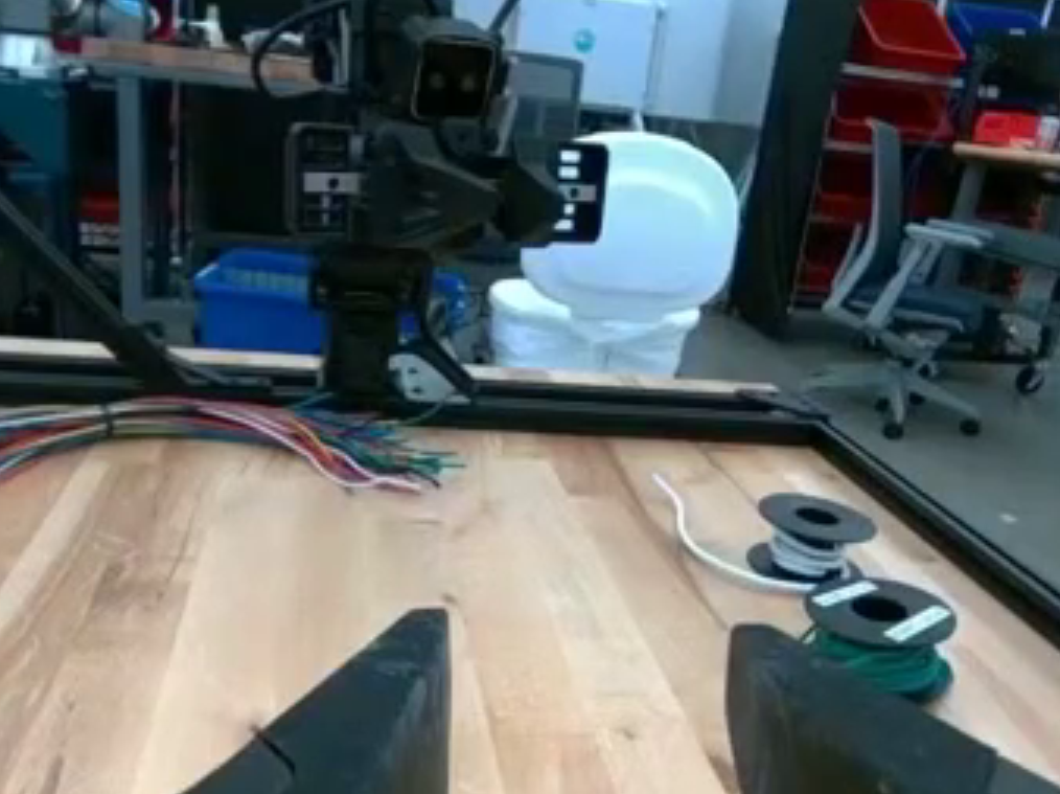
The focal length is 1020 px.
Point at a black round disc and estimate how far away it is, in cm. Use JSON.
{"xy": [854, 616], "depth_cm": 46.4}
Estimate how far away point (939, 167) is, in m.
3.972
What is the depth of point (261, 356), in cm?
85.8
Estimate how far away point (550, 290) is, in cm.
204.0
